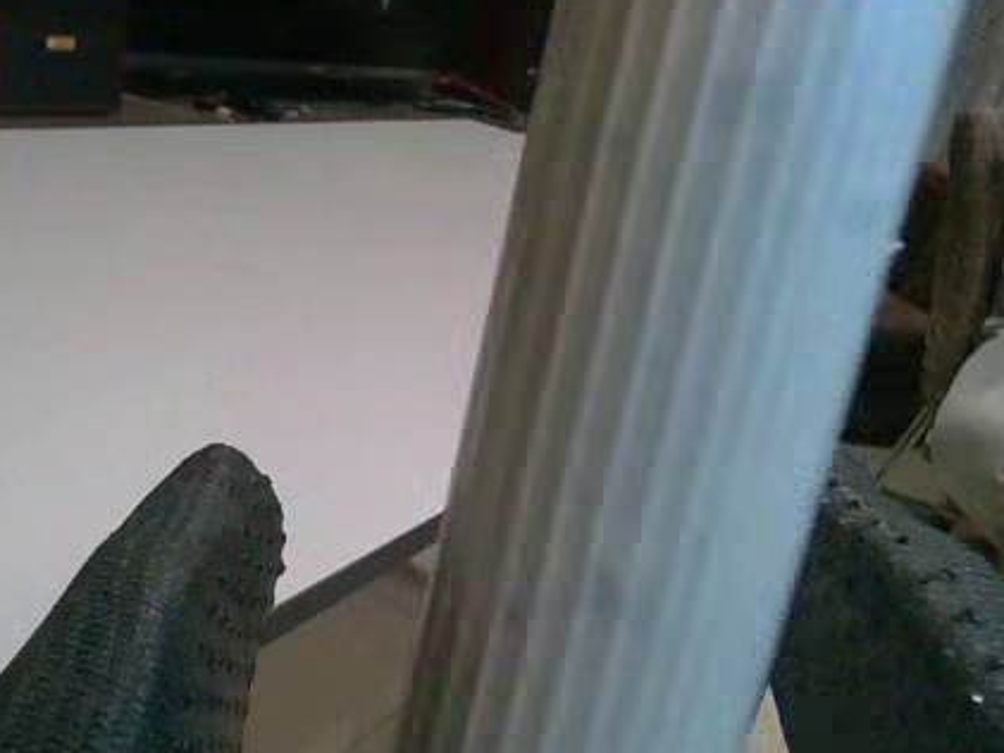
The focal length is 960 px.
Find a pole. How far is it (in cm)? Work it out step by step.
Position in the image: (678, 453)
Edge pixels: (472, 384), (829, 461)
Size in the image = √((829 - 472)² + (461 - 384)²) = 365 px
Real size ≈ 2.6 cm
Depth = focal length × real size / size in the image = 960 × 2.6 / 365 = 6.8 cm
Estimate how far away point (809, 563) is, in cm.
8.1
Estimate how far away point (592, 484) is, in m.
0.066
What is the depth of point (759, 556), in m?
0.066
